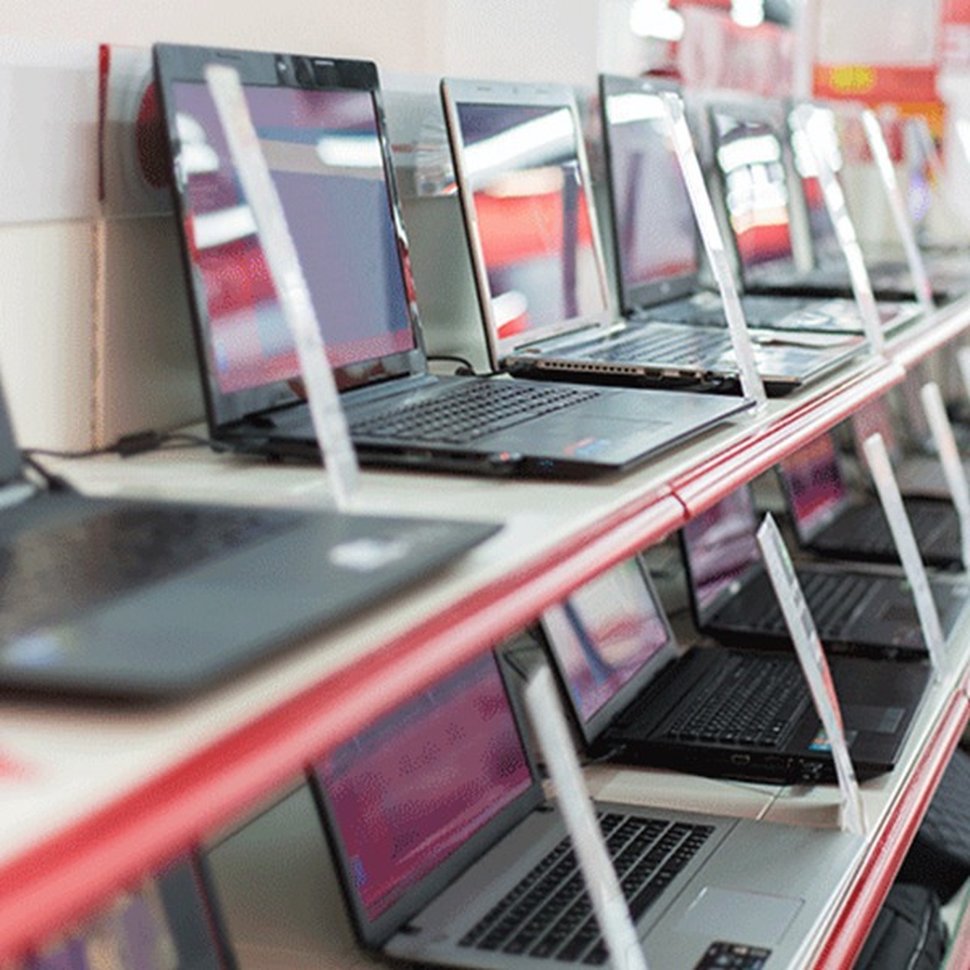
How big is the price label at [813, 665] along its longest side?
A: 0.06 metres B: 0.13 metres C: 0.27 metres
C

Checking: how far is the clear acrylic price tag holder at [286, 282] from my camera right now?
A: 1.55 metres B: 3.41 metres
A

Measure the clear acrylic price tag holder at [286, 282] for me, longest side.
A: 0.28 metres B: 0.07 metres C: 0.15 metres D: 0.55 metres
A

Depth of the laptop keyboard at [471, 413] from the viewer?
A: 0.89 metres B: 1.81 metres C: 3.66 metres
B

